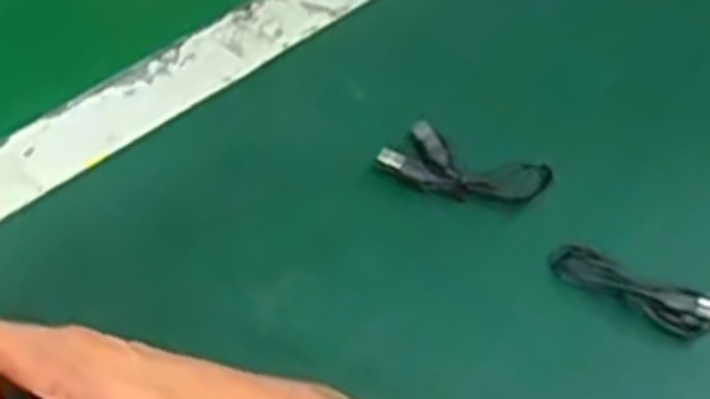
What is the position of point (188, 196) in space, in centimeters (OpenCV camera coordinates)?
(-7.8, -0.1, 54.4)

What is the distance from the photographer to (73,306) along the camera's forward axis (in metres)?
0.519

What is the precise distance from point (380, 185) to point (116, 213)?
0.426 feet

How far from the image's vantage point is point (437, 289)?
21.91 inches

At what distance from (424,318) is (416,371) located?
0.025m

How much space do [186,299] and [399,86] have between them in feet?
0.518

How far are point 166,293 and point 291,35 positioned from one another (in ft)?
0.568

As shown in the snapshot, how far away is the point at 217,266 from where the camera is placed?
21.22 inches

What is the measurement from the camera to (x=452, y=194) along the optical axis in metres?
0.576

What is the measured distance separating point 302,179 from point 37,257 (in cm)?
13.1

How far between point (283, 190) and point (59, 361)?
6.40 inches

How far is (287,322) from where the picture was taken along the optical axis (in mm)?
539

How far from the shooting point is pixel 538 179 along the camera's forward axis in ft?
1.877

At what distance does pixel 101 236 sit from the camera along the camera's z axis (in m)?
0.527

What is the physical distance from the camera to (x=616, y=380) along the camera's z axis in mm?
546

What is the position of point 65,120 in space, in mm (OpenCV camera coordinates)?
(-145, -40, 578)

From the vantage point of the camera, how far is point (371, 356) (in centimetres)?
54.1

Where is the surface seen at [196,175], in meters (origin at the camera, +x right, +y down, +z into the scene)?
(-0.075, -0.011, 0.549)

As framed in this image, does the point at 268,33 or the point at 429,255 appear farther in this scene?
the point at 268,33
